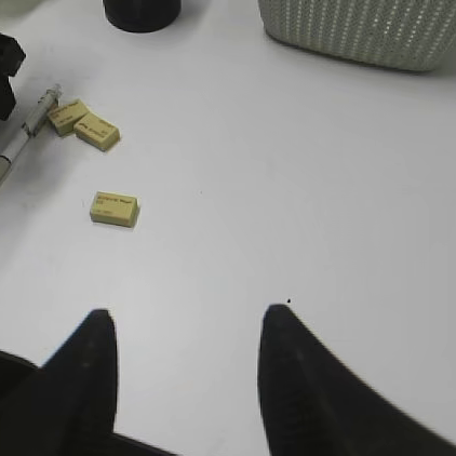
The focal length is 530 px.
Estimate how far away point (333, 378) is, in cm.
8.8
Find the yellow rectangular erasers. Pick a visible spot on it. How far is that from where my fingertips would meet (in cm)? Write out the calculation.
Where the fingertips would meet: at (190, 350), depth ≈ 12.1 cm
Yellow rectangular erasers: at (115, 208), depth ≈ 37.6 cm
Forward = object depth - fingertip depth = 37.6 - 12.1 = 25.5 cm
Right of the fingertips ≈ -5.6 cm
Down from the fingertips ≈ -4.8 cm
Straight-line distance = √(forward² + right² + down²) = √(25.5² + (-5.6)² + (-4.8)²) = 26.5 cm
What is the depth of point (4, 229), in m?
0.380
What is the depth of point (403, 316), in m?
0.339
